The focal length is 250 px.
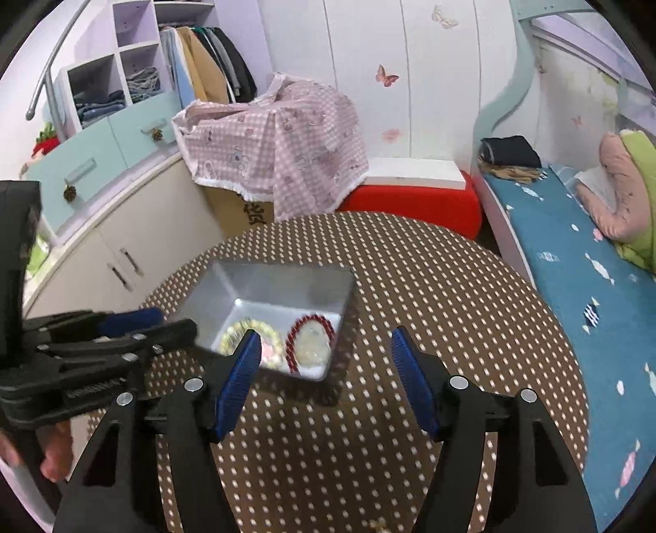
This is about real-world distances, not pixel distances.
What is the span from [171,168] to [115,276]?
18.22 inches

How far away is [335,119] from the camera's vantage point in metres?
1.005

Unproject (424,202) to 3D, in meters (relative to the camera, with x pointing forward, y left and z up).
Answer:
(1.156, -0.504, 0.351)

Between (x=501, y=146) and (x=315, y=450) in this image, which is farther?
(x=501, y=146)

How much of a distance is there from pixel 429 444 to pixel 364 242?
0.826 ft

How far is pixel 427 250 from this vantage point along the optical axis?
0.991 ft

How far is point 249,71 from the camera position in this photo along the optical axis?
1054 mm

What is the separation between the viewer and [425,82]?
1.003 meters

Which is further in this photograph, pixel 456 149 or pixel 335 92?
pixel 456 149

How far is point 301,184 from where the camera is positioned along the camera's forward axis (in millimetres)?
814

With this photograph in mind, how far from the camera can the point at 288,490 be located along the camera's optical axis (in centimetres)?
14.1

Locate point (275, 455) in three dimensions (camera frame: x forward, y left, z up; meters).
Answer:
(0.164, 0.039, -0.147)

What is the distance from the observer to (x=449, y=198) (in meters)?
1.105

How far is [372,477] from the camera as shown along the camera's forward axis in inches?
5.58

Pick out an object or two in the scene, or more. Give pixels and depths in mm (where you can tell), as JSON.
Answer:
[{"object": "pale green bead bracelet", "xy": [236, 330]}, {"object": "dark red bead bracelet", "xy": [310, 324]}, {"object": "silver metal tin", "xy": [263, 283], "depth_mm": 251}, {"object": "pale jade pendant", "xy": [314, 349], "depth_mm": 226}]

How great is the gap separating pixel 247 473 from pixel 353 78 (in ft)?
5.179

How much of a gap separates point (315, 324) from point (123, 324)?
0.175 m

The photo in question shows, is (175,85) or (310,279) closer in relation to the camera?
(310,279)
